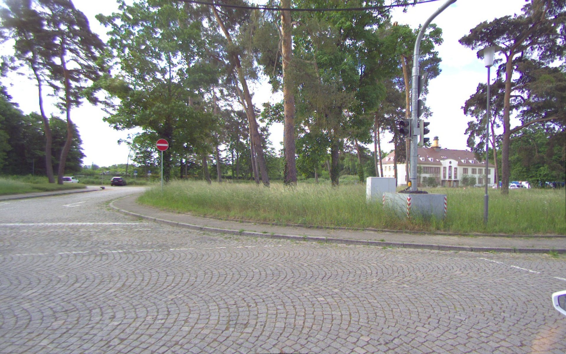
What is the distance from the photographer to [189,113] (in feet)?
55.5

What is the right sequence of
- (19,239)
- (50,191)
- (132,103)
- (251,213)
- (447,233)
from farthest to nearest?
(50,191) > (132,103) > (251,213) > (447,233) > (19,239)

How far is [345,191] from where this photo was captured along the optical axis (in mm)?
10664

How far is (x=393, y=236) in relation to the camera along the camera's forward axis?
800cm

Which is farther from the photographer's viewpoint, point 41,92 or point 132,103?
point 41,92

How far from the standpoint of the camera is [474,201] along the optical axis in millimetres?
11444

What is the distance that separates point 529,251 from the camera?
6.91 m

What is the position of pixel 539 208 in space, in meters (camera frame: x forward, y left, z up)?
(9.94, -8.72, -0.97)

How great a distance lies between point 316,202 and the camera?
33.6ft

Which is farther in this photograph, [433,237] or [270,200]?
[270,200]

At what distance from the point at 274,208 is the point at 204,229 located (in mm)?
2569

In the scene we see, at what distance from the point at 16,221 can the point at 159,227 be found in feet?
15.9

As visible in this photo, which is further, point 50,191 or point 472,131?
point 472,131

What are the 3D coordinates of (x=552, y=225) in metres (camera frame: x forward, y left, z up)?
(8.71, -8.03, -1.35)

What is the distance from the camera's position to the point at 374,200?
10089mm

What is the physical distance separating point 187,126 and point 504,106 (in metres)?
21.6

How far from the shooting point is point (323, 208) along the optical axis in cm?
1017

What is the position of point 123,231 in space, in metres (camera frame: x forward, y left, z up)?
(8.17, 4.56, -1.42)

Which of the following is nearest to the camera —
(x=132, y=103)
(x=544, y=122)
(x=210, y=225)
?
(x=210, y=225)

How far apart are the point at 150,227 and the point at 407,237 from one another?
7640 mm

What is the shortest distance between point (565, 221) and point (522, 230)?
6.11 ft

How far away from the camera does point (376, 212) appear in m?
9.43

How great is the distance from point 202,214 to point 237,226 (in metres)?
2.61
